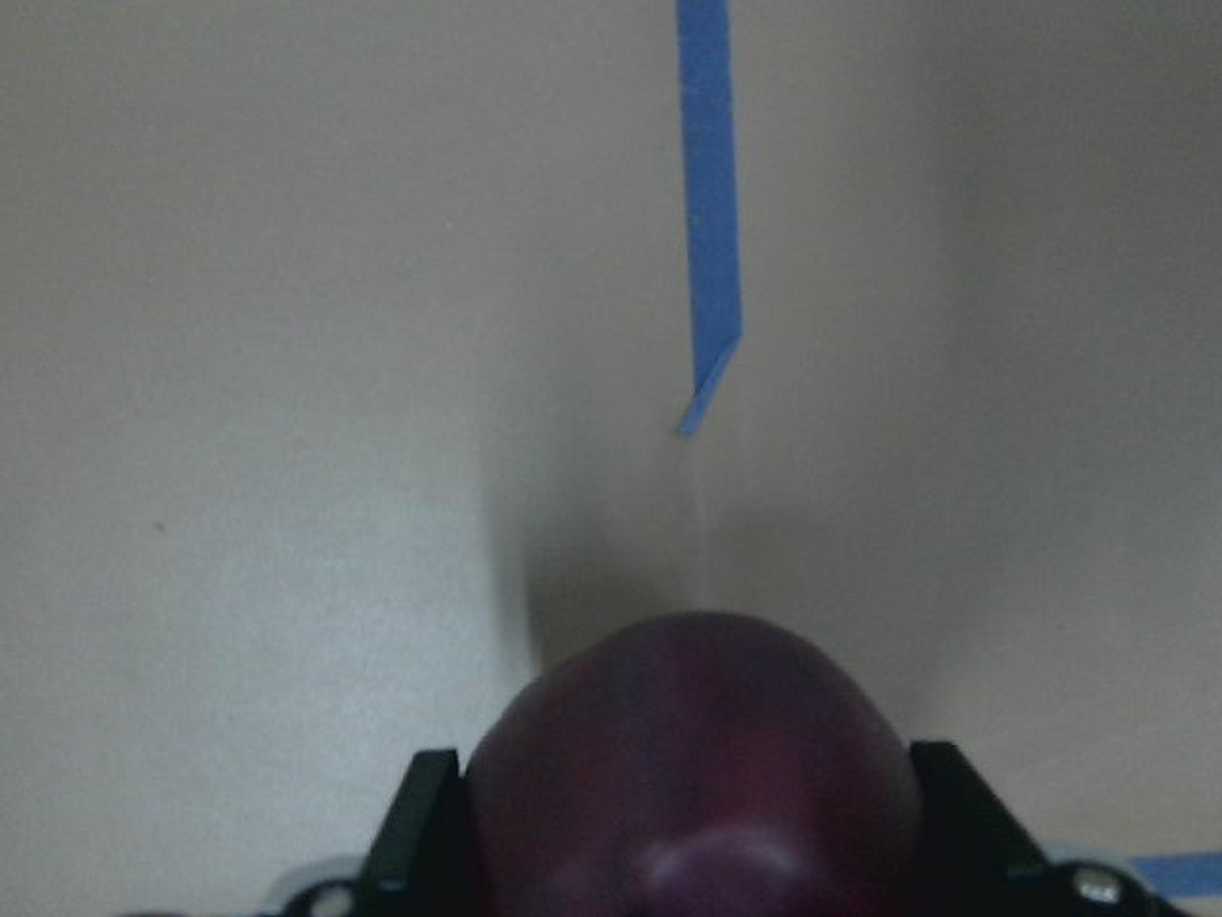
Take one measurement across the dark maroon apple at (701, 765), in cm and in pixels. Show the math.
Physical size ≈ 6.7 cm
Edges: (470, 765), (907, 765)
Size in pixels = 907 − 470 = 437 px
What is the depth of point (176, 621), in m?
0.182
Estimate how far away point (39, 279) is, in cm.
17.6
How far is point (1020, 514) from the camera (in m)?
0.177
